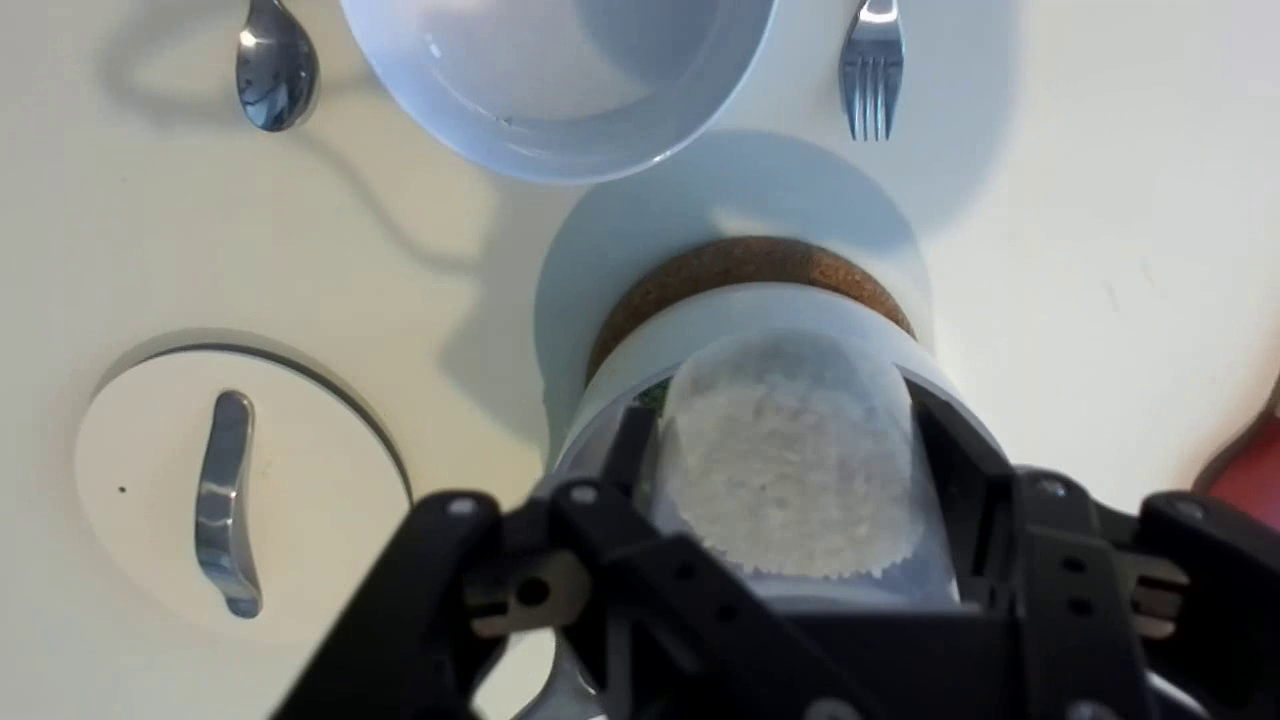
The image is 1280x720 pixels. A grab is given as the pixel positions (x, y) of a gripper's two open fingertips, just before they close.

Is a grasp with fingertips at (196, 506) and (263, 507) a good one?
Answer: Yes

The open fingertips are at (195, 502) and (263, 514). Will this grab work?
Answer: Yes

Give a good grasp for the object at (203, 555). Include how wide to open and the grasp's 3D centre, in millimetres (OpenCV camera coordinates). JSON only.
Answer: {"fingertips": [[179, 500], [280, 512]], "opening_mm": 61, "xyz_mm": [-247, 86, 436]}

